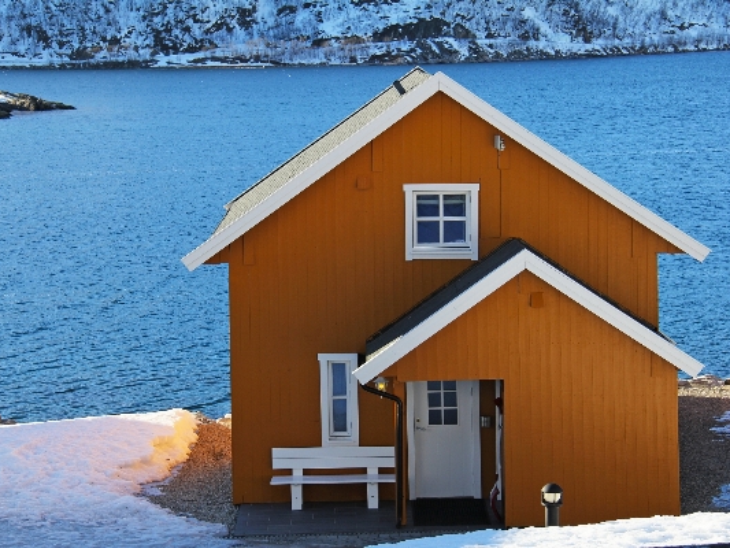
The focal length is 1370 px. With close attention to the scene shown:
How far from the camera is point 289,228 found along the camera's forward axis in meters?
18.8

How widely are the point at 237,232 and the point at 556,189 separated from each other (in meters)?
4.40

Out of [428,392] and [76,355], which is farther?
[76,355]

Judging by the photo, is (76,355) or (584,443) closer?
(584,443)

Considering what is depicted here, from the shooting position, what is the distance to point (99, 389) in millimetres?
33902

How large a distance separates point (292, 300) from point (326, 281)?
21.3 inches

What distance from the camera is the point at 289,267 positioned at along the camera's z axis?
18.9 meters

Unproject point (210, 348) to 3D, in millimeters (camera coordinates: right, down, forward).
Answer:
(-4222, 2036, 37446)

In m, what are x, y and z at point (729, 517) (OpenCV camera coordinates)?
(3.26, 2.17, 12.31)

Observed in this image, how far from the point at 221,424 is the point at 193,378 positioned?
31.5ft

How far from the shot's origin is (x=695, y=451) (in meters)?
20.5

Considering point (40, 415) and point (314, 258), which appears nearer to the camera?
point (314, 258)

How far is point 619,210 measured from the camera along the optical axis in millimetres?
18769

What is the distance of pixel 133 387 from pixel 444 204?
1694 cm

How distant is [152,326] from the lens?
3997 cm

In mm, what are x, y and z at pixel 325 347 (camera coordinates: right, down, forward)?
(-550, 1015, 19029)

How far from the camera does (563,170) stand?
18.6 m

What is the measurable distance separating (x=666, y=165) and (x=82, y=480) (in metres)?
61.4

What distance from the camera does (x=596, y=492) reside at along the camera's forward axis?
17.6 metres

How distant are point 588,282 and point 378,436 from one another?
3.59 m

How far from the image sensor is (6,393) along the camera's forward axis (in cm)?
3380
